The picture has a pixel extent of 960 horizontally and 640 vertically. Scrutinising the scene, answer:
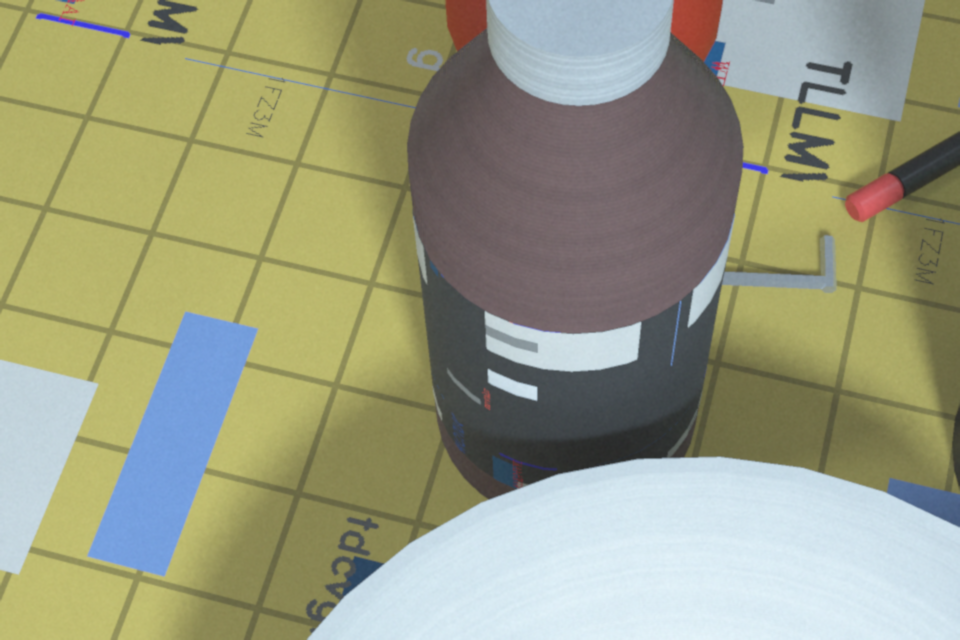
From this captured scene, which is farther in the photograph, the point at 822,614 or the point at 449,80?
the point at 822,614

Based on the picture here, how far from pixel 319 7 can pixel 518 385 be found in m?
0.169

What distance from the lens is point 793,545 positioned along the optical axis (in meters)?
0.362

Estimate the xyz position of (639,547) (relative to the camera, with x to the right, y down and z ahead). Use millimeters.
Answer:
(33, 46, 366)

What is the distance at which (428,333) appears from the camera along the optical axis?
1.222ft

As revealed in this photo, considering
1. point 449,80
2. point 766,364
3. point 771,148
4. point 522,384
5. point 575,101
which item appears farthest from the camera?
point 771,148

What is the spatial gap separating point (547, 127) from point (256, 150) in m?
0.174

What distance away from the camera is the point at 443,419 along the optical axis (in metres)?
0.398

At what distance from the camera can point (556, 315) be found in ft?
1.046

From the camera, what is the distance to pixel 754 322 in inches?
16.86

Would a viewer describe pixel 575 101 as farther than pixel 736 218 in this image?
No

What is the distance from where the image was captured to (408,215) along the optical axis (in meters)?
0.445

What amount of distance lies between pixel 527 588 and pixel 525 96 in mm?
115

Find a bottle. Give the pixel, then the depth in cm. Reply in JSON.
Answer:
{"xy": [571, 237], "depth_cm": 30.5}

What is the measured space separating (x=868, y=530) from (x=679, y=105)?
0.333 ft

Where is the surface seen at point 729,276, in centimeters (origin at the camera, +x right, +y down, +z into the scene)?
(6.0, -1.0, 43.1)

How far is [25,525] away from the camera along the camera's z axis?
16.08 inches

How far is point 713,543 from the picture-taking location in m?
0.366
